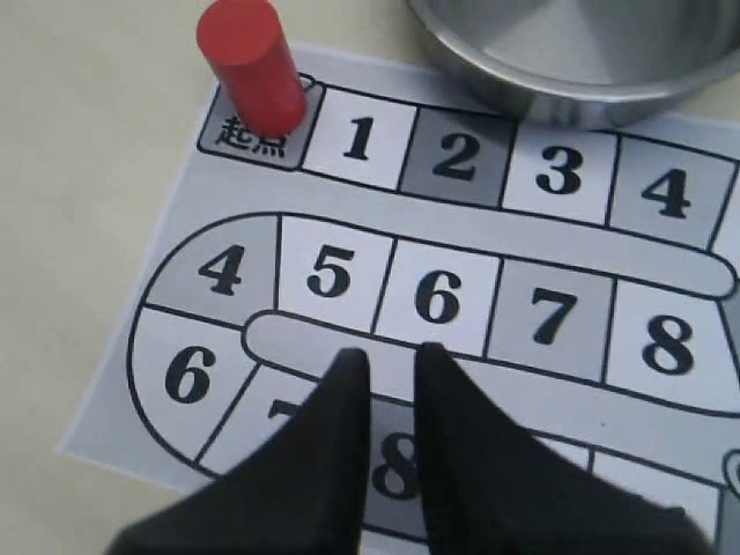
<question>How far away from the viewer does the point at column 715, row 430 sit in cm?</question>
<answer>21.7</answer>
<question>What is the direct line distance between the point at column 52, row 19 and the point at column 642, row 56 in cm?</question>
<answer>30.0</answer>
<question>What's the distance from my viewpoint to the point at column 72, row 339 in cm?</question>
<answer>24.8</answer>
